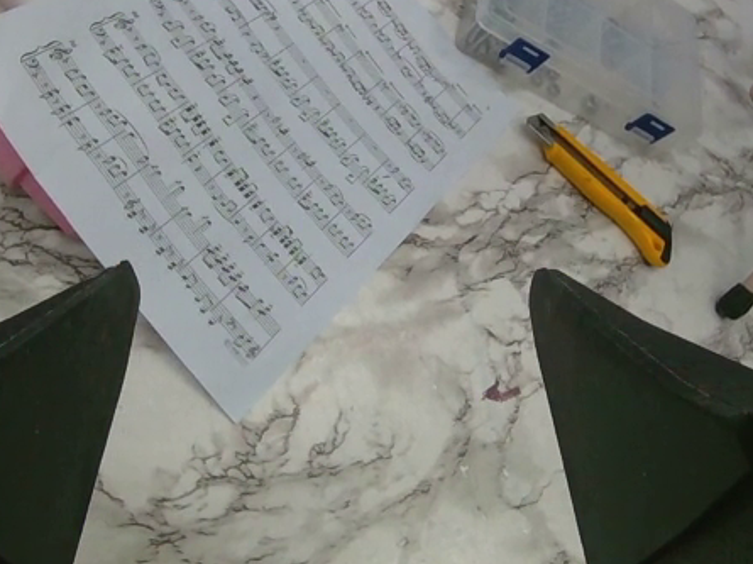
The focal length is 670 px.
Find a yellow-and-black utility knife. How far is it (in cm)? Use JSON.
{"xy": [603, 187], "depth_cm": 47.0}
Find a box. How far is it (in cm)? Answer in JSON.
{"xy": [557, 14], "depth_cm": 47.5}
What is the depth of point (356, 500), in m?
0.326
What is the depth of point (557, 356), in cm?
13.1
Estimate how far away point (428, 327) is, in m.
0.382
